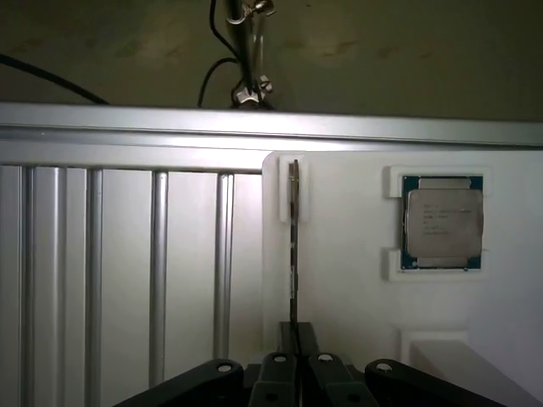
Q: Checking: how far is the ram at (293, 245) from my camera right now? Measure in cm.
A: 17.5
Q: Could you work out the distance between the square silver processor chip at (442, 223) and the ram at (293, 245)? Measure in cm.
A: 8.1
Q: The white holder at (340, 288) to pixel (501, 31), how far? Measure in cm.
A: 128.9
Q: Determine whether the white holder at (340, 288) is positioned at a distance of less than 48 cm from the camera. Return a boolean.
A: True
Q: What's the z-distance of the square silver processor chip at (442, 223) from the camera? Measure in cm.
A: 17.8
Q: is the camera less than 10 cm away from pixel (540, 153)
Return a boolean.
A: False
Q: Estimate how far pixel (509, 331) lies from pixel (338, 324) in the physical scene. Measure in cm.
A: 10.1
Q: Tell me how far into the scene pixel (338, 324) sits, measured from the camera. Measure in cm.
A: 19.3
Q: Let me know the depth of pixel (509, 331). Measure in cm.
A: 19.4
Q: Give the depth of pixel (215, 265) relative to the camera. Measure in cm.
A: 20.1
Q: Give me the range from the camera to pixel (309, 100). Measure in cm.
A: 105.7
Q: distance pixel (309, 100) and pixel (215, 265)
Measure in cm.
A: 94.7
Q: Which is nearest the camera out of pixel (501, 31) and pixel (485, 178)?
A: pixel (485, 178)
